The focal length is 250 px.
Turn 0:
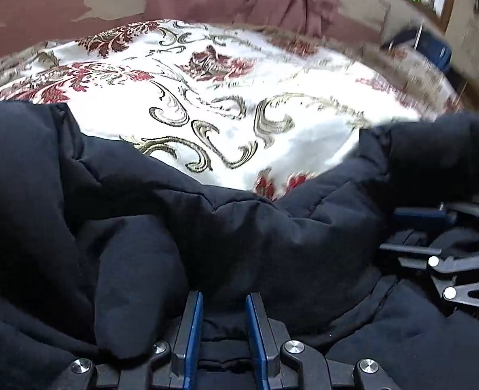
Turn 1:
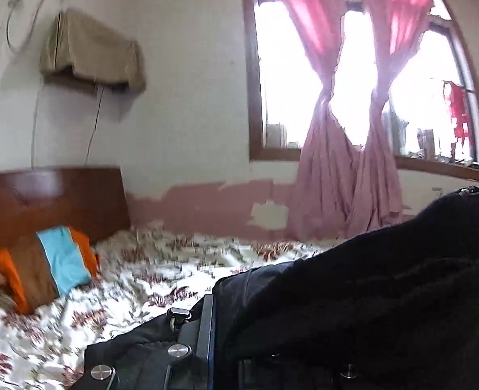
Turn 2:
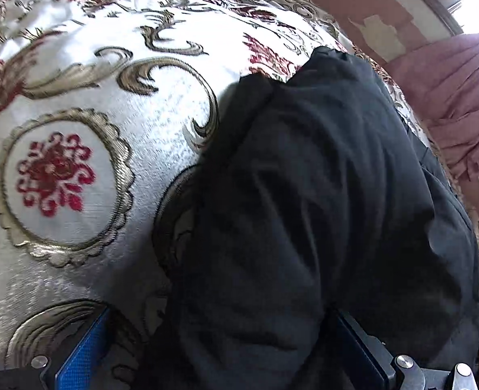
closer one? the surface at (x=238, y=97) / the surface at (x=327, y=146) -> the surface at (x=327, y=146)
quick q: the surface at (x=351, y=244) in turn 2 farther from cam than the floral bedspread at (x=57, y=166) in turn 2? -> yes
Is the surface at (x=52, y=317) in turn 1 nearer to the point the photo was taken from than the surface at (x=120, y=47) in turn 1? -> yes
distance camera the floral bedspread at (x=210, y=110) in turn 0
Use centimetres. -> around 25.3 cm
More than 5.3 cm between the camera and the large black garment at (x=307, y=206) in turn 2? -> yes
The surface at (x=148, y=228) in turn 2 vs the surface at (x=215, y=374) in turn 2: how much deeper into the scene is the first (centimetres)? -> around 3.6 cm
